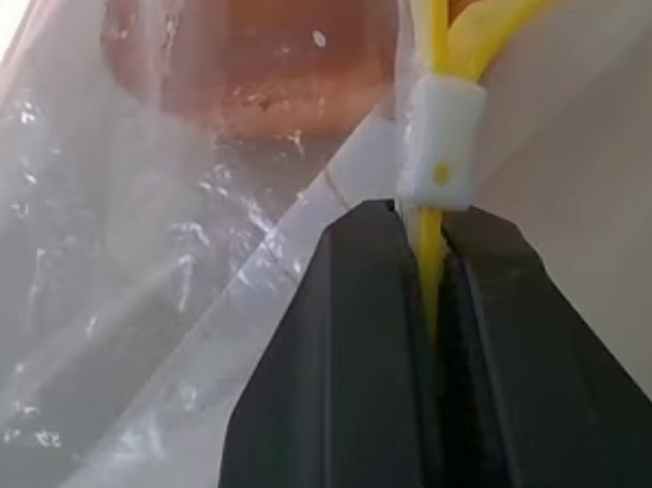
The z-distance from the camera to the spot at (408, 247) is 8 centimeters.
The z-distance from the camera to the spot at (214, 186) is 18 centimeters.
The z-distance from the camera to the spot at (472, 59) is 10 centimeters.
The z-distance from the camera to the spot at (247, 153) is 18 centimeters.
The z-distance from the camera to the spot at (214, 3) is 17 centimeters.
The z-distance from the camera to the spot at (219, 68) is 17 centimeters.
